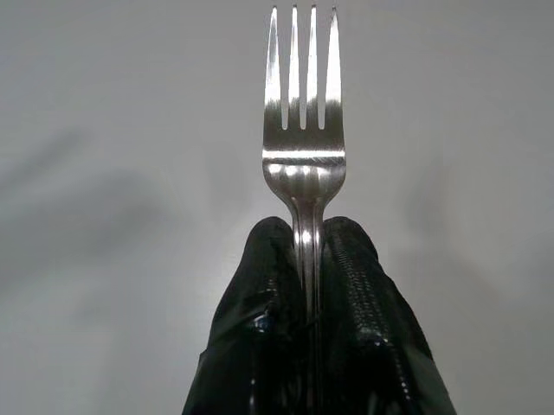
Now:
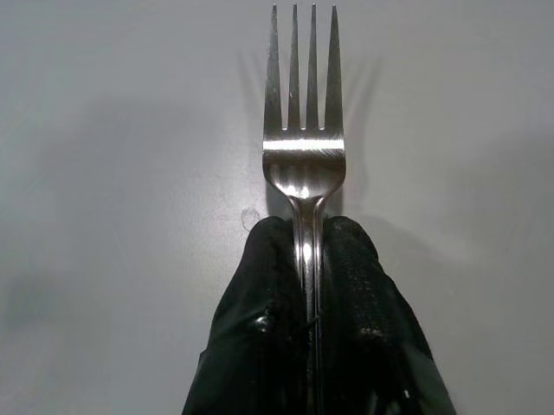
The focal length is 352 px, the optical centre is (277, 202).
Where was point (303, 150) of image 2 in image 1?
moved
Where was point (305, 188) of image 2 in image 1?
moved
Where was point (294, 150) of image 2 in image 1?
moved
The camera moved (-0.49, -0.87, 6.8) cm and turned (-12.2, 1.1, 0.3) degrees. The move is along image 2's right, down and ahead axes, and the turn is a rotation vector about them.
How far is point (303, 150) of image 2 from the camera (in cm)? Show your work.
In image 1: it moved, so can't triangulate
Depth by eye: about 10.1 cm
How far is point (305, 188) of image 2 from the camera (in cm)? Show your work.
In image 1: it moved, so can't triangulate
Depth by eye: about 9.7 cm
